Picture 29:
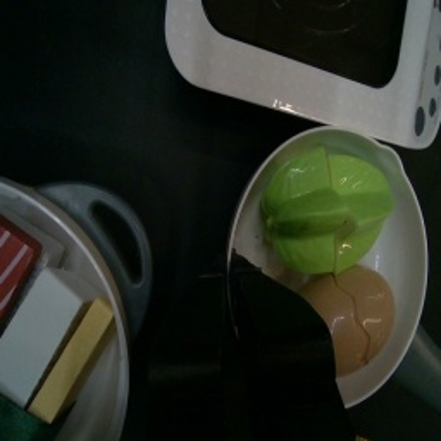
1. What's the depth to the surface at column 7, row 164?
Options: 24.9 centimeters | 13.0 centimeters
13.0 centimeters
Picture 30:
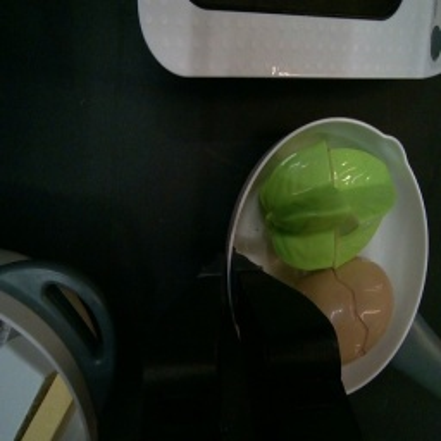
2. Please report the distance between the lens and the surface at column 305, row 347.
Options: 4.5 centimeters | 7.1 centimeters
7.1 centimeters
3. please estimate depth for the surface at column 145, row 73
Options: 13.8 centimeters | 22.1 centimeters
13.8 centimeters
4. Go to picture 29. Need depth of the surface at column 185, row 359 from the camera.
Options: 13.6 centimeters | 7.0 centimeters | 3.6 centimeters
7.0 centimeters
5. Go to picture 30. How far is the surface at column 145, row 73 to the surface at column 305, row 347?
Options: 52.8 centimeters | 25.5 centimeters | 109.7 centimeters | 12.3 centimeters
12.3 centimeters
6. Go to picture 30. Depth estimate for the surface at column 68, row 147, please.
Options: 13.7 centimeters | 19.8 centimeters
13.7 centimeters
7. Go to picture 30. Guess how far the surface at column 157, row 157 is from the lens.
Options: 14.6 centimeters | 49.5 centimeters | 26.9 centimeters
14.6 centimeters
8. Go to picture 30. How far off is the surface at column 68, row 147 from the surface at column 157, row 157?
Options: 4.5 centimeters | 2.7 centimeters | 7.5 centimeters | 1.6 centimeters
4.5 centimeters
